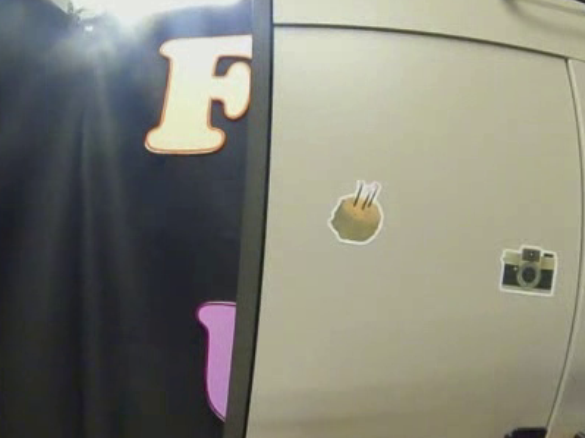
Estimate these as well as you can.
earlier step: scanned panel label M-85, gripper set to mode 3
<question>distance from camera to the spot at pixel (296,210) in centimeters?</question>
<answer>About 32.8cm.</answer>
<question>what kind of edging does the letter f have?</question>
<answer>the pale f has an orange outline around it.</answer>
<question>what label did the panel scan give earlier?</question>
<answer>it was M-85</answer>
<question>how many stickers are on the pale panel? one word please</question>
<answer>two</answer>
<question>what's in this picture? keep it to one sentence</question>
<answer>a pale panel with a couple of stickers on it stands next to a dark surface with big colorful letters, with a bright light glaring at the top left.</answer>
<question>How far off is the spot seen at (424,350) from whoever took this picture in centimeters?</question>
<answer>About 31.2cm.</answer>
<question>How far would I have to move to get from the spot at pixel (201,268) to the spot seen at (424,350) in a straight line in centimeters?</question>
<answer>About 59.1cm.</answer>
